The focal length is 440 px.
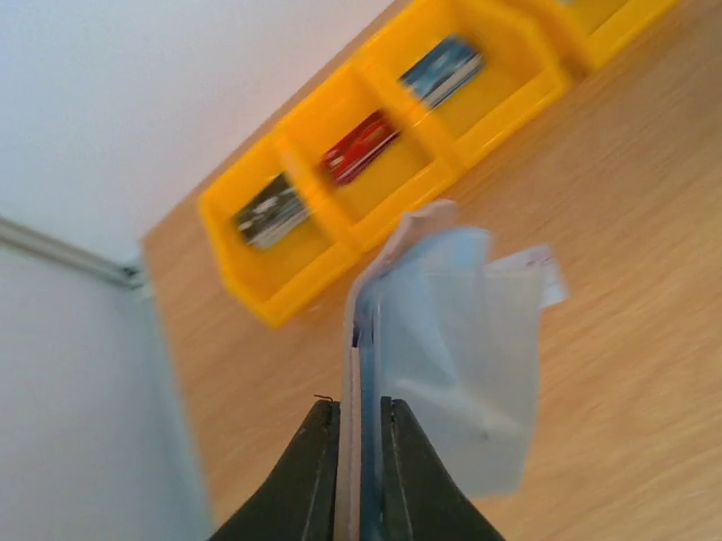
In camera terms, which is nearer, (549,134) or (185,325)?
(549,134)

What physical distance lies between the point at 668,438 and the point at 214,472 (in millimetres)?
404

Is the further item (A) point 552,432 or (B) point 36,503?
(B) point 36,503

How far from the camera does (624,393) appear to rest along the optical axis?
312 mm

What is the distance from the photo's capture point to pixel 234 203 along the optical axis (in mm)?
529

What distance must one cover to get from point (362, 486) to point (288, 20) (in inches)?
23.65

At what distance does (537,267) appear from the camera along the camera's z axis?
14.69 inches

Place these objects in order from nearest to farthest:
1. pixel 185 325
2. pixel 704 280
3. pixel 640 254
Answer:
pixel 704 280, pixel 640 254, pixel 185 325

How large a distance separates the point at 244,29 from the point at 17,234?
39.1 centimetres

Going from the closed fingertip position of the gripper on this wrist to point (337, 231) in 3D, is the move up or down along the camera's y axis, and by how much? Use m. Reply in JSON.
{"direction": "up", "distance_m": 0.067}

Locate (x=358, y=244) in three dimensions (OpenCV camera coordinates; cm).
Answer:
(0.1, -2.2, 42.5)

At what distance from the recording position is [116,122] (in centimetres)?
54.3

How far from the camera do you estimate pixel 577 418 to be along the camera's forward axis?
0.320m

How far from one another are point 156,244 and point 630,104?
0.612 meters

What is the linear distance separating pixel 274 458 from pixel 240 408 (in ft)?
0.229

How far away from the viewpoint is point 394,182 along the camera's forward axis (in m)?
0.477

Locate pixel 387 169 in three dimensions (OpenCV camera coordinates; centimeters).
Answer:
(3.3, -10.8, 48.9)

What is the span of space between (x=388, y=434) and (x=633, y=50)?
471mm

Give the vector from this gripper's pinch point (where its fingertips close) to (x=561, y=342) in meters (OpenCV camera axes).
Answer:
(0.159, 0.025, 0.248)

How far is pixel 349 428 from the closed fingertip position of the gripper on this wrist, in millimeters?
20

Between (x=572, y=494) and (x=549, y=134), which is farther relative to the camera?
(x=549, y=134)

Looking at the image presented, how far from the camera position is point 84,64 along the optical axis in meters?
0.484

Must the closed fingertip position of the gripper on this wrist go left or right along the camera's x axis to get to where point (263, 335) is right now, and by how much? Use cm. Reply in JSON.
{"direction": "left", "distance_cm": 10.5}

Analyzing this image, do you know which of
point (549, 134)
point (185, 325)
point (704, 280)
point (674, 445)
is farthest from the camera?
point (185, 325)

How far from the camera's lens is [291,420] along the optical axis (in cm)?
43.4

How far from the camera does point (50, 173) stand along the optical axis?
0.547m

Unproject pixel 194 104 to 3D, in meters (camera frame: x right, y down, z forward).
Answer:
(-0.213, -0.213, 0.574)
